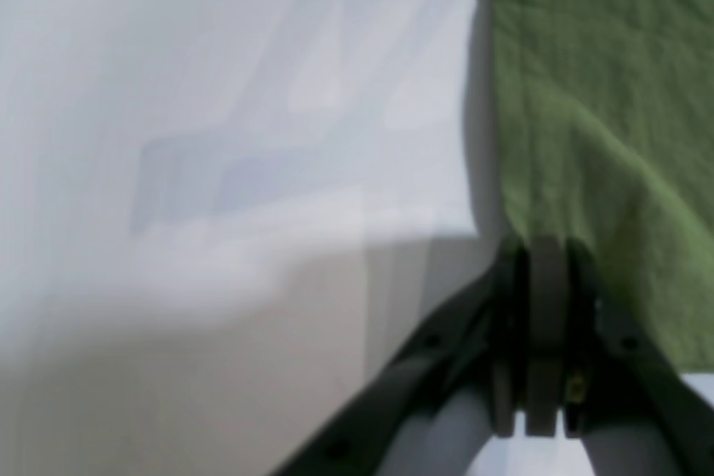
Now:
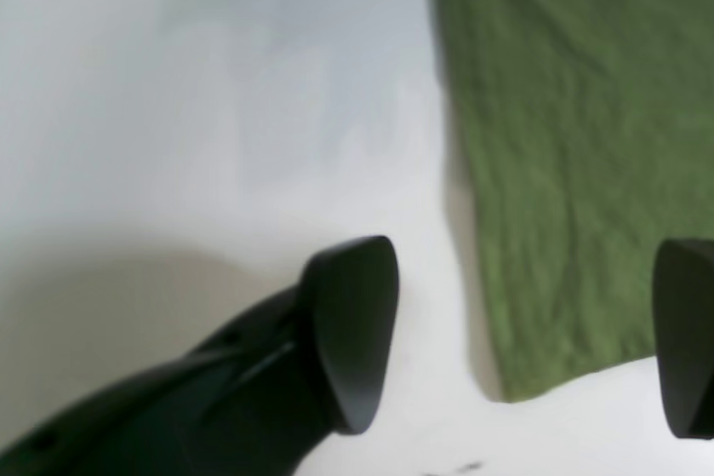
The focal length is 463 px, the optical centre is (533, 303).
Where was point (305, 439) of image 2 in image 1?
on the gripper
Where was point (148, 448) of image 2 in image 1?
on the gripper
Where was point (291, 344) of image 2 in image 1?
on the gripper
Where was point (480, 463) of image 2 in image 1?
out of view
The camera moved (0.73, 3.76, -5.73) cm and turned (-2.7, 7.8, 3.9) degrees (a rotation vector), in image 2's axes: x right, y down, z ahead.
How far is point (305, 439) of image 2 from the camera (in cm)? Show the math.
Match in image 1: it moves with the camera, so can't triangulate
Estimated depth ~ 8.3 cm
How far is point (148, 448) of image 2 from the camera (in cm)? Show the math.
Match in image 1: it moves with the camera, so can't triangulate
Estimated depth ~ 5.5 cm
